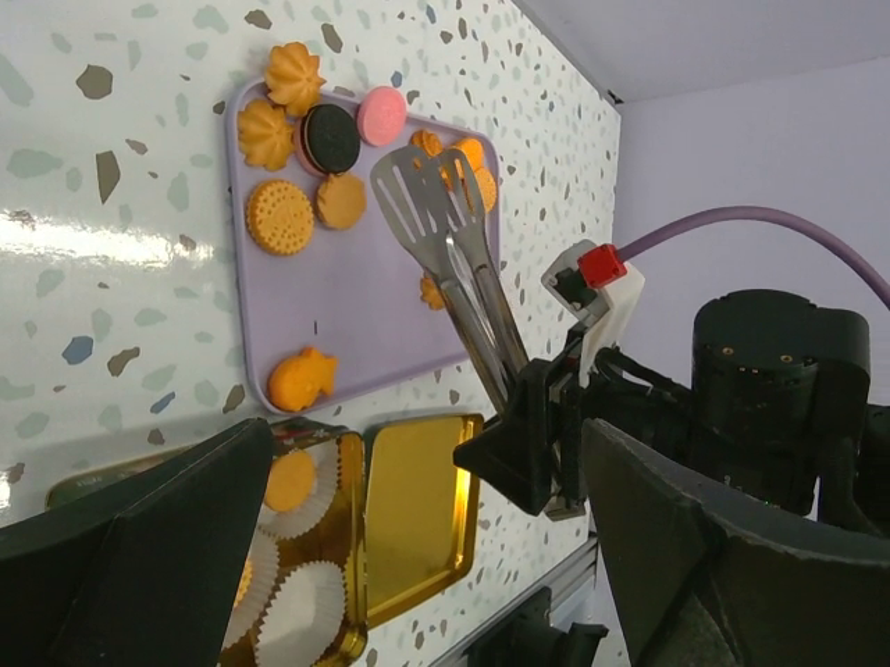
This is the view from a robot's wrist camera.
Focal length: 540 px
Input: If this photo were rotated a quarter turn clockwise, which part would the orange cookie near (280,209) end up in, bottom or top? Answer in JSON.
Output: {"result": "top"}
Input: If I nudge the orange cookie near (280,209) horizontally to increase its separation from the gripper, does it move right or left? Answer in JSON.
Output: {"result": "left"}
